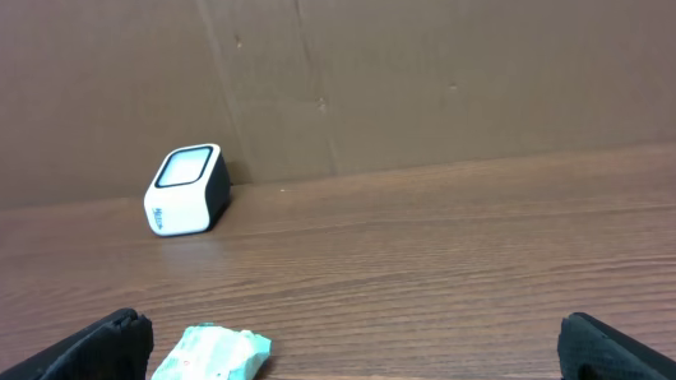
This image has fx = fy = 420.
Question: Give the depth of point (107, 360) relative to the camera.
Answer: Approx. 3.3 in

Question: Give the depth of point (504, 12) relative to the camera.
Answer: Approx. 20.1 in

Question: Give the depth of point (38, 264) relative to the camera.
Answer: Approx. 23.5 in

Question: Give the depth of point (175, 267) relative to the camera.
Answer: Approx. 20.2 in

Question: Give the depth of point (221, 296) relative to the camera.
Answer: Approx. 17.3 in

Question: Give the depth of point (621, 111) relative to the camera.
Answer: Approx. 21.0 in

